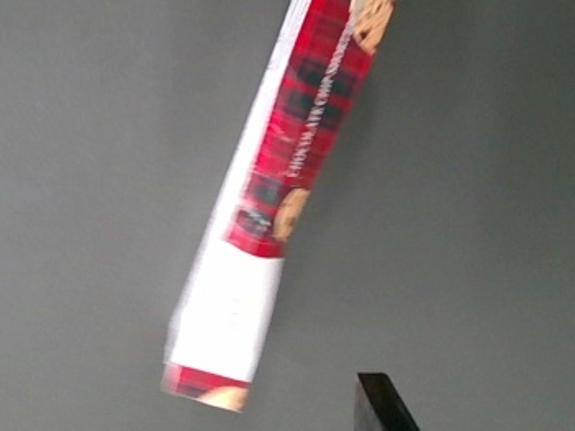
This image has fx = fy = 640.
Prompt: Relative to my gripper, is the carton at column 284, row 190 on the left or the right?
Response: Right

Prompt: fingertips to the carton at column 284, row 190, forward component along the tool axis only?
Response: 15.5 cm

